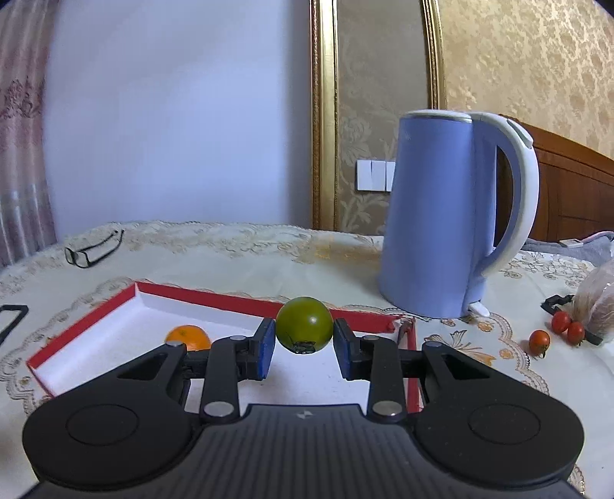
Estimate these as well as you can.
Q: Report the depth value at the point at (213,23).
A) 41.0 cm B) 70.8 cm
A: B
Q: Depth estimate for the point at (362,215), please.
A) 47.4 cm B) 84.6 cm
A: B
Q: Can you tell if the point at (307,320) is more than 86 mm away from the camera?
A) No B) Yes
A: B
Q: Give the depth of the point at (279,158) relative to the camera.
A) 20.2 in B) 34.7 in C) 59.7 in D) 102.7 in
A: B
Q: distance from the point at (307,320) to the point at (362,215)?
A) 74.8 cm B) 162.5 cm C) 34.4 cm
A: A
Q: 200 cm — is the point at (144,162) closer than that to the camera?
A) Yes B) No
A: A
